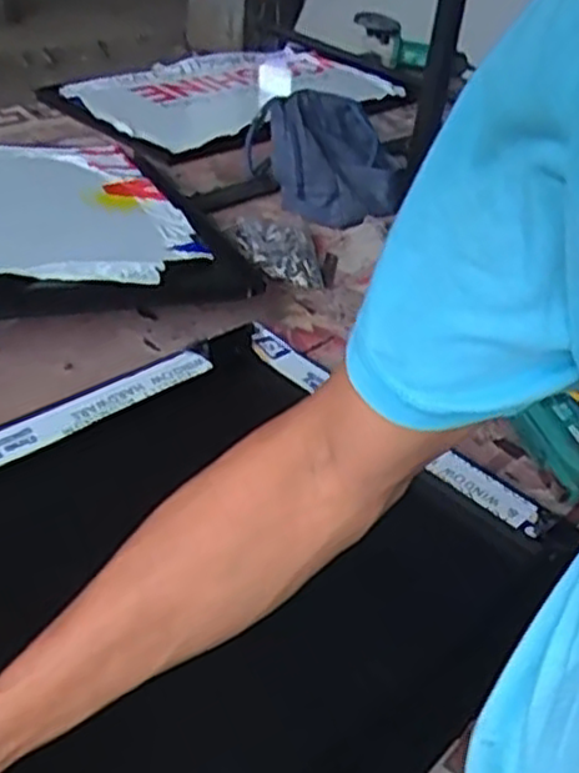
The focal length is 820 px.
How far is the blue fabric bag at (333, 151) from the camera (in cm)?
122.3
